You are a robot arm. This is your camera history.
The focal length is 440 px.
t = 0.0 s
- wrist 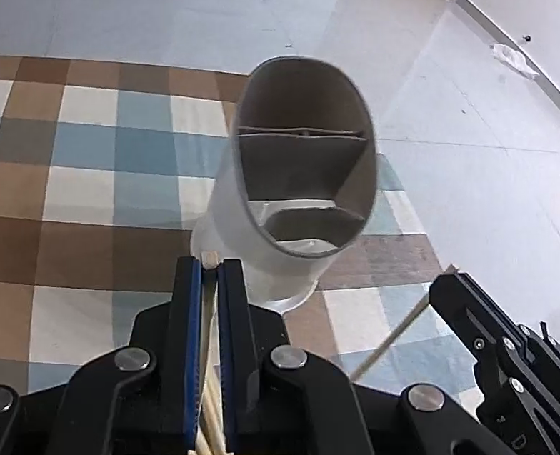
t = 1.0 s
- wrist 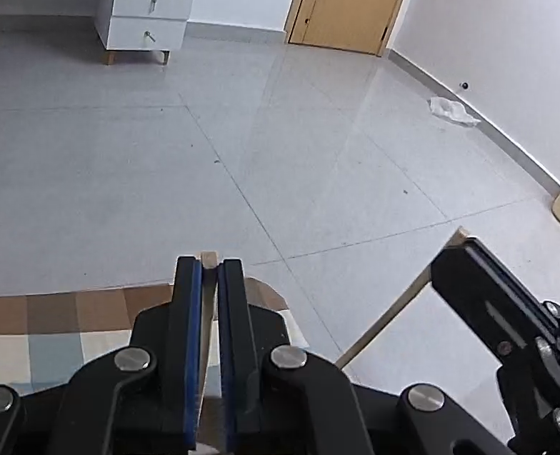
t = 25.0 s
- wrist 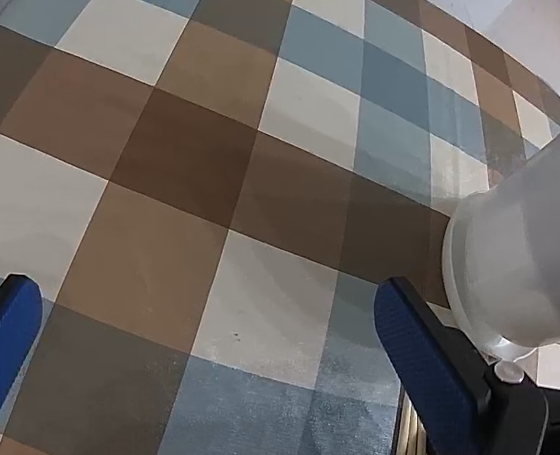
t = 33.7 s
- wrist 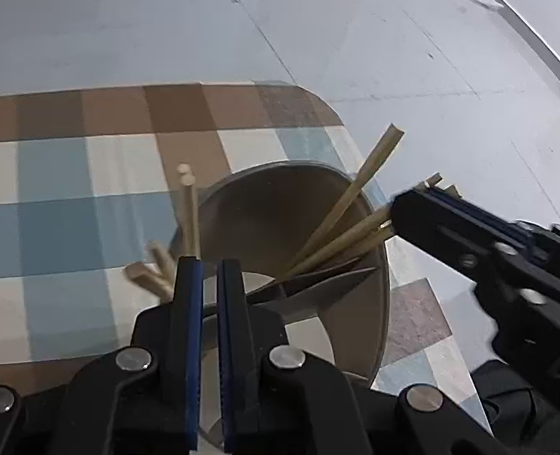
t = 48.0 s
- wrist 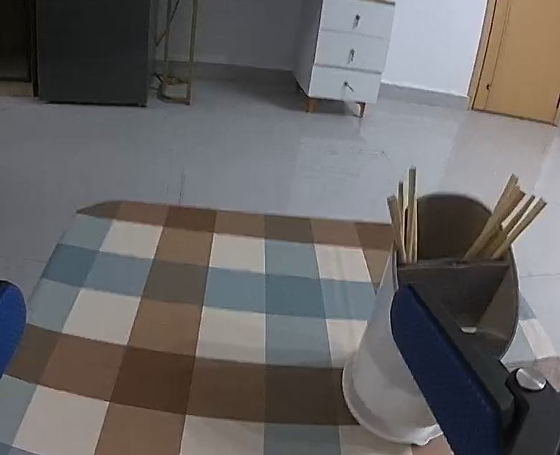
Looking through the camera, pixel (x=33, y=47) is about 1478 mm away.
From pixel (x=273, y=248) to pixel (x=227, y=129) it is 1222 mm.
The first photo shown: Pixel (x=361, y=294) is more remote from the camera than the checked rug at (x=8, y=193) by 87 mm.
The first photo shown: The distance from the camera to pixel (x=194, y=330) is 91 mm.
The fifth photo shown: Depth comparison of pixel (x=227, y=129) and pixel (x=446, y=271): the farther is pixel (x=227, y=129).
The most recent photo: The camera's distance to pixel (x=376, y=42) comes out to 1765 mm.
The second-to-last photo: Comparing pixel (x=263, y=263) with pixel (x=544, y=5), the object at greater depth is pixel (x=544, y=5).
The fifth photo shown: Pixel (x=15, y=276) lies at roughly 828 mm from the camera.
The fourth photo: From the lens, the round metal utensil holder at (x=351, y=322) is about 226 mm away.
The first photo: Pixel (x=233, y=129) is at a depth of 266 mm.
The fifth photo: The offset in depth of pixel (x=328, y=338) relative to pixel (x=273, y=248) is -104 mm.
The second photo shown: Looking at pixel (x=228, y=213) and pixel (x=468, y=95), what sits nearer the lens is pixel (x=228, y=213).
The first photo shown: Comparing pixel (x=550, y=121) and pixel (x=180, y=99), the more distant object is pixel (x=550, y=121).
